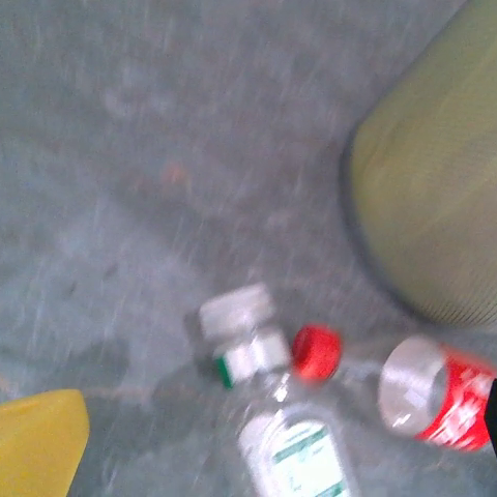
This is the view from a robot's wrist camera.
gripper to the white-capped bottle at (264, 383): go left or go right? left
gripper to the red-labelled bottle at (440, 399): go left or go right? right
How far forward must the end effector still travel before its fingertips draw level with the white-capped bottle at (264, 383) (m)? 0.094
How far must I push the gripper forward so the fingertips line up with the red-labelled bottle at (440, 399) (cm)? 10.3
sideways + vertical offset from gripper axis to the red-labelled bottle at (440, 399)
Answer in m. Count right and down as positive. 0.089, 0.106
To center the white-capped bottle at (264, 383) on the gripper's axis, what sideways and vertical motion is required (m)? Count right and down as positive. -0.011, 0.086
